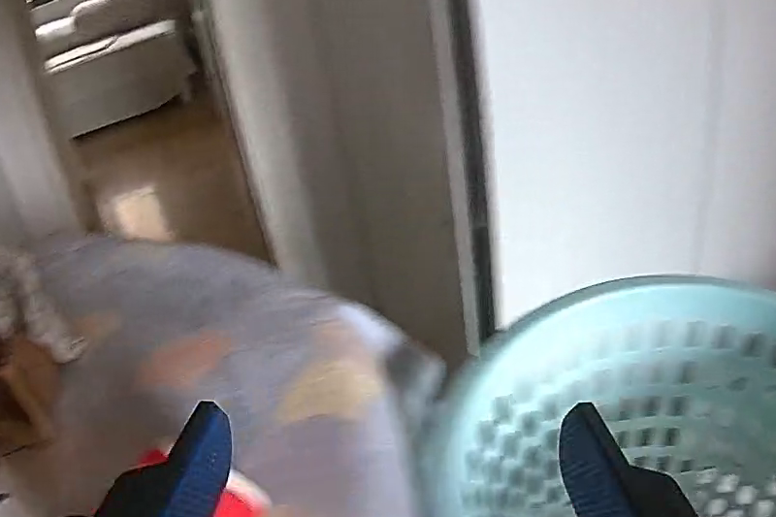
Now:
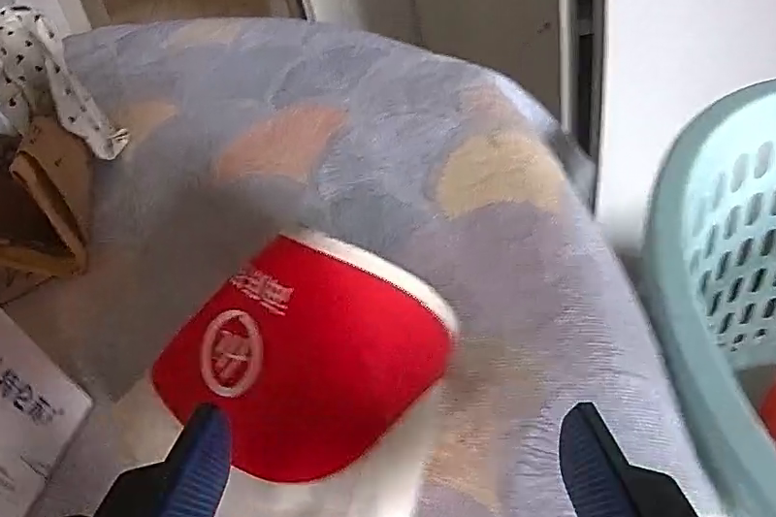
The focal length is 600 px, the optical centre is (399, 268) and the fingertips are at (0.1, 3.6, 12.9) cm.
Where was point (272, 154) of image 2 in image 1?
[177, 370]
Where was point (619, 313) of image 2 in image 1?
[382, 493]
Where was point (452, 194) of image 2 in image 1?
[289, 408]
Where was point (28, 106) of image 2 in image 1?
[13, 321]
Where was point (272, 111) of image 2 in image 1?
[182, 334]
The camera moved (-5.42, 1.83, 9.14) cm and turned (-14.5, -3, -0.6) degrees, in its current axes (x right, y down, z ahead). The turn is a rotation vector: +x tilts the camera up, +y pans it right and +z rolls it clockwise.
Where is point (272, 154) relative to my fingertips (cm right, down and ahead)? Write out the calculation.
Match in image 1: (177, 370)
Lens distortion: too large to triangulate
Depth ≈ 22.5 cm
Right of the camera ≈ -4.9 cm
Down from the camera ≈ -4.4 cm
From the fingertips = (right, down, depth) − fingertips = (-4.9, -4.4, 22.5) − (0.1, 3.6, 12.9) = (-5.0, -8.0, 9.6) cm
Between the fingers? no
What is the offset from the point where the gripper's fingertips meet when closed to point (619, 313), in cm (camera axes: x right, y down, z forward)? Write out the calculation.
Match in image 1: (382, 493)
Lens distortion: small
With the camera's turn undone = (382, 493) rotated by (14.5, 3, 0.6) degrees = (412, 332)
Disparity in x = 412 − 619 = -207 px
Pixels from centre = 412 − 399 = 13 px
Depth = (focal length × move right − pixels from centre × move ahead) ÷ disparity = (600 × (-5.42) − 13 × 9.14) ÷ (-207) = (-3252 − 118.82) ÷ (-207) = -3370.82 ÷ (-207) = 16.3 cm
Right of the camera ≈ 6.3 cm
Down from the camera ≈ 1.3 cm
From the fingertips = (right, down, depth) − fingertips = (6.3, 1.3, 16.3) − (0.1, 3.6, 12.9) = (6.2, -2.3, 3.4) cm
Between the fingers? no
